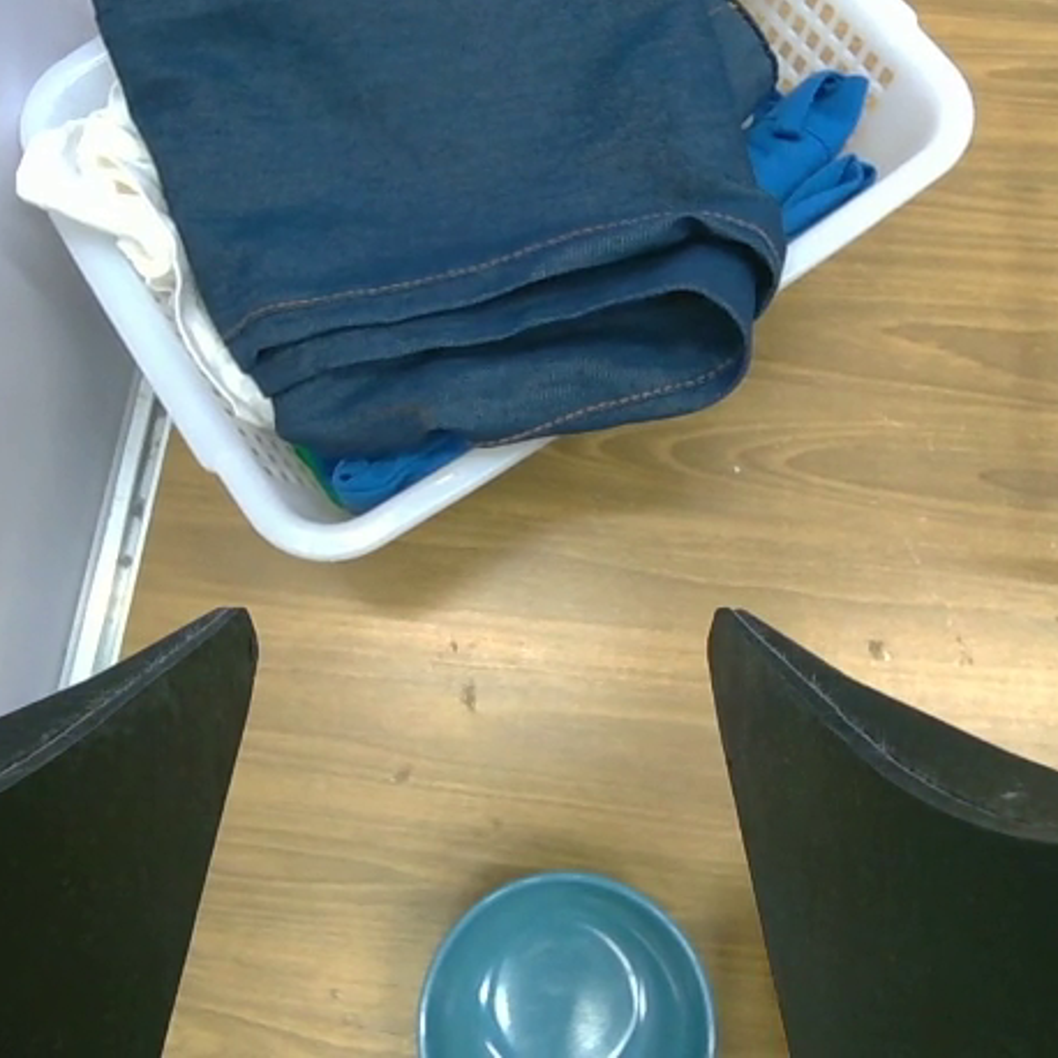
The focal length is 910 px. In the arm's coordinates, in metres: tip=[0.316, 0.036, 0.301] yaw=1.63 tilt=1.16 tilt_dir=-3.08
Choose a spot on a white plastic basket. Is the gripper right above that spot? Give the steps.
White plastic basket: pixel (830, 17)
Spot straight below the gripper: (512, 728)
Offset right in the image ~ 0.146 m
Offset up in the image ~ 0.308 m
Image right, in the arm's axes = (cos(yaw), sin(yaw)) = (cos(1.63), sin(1.63)) = (-0.059, 0.998)
Image up, in the arm's axes = (-sin(yaw), cos(yaw)) = (-0.998, -0.059)
Move = offset right * image right + offset up * image up = 0.146 * (-0.059, 0.998) + 0.308 * (-0.998, -0.059) = (-0.316, 0.128) m
Goal = tip + move = (0.316, 0.036) + (-0.316, 0.128) = (0.000, 0.164) m
Length of the move = sqrt((-0.316)**2 + 0.128**2) = 0.341 m
Lined up (within 0.02 m)? 0.341 >= 0.02, so no
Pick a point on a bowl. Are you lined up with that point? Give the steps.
Bowl: pixel (564, 966)
Spot straight below the gripper: (512, 728)
Offset right in the image ~ 0.022 m
Offset up in the image ~ -0.101 m
Image right, in the arm's axes = (cos(yaw), sin(yaw)) = (cos(1.63), sin(1.63)) = (-0.059, 0.998)
Image up, in the arm's axes = (-sin(yaw), cos(yaw)) = (-0.998, -0.059)
Move = offset right * image right + offset up * image up = 0.022 * (-0.059, 0.998) + (-0.101) * (-0.998, -0.059) = (0.100, 0.028) m
Goal = tip + move = (0.316, 0.036) + (0.100, 0.028) = (0.416, 0.064) m
Length of the move = sqrt(0.100**2 + 0.028**2) = 0.104 m
Lined up (within 0.02 m)? 0.104 >= 0.02, so no
